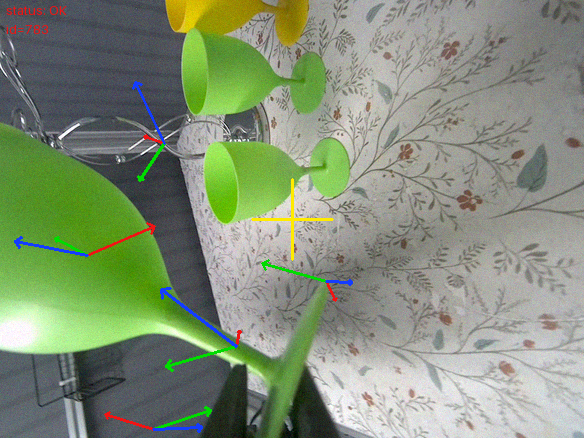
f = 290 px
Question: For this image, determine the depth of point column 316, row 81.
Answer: 39.4 cm

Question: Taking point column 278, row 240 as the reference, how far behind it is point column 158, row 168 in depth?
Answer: 37.2 cm

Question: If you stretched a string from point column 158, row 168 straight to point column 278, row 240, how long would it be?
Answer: 58.3 cm

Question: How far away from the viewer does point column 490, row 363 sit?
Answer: 28.3 cm

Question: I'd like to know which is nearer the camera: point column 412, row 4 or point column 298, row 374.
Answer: Point column 298, row 374

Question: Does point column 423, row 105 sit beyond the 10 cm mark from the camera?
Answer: Yep

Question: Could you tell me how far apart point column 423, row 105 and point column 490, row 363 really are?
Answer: 23.6 cm

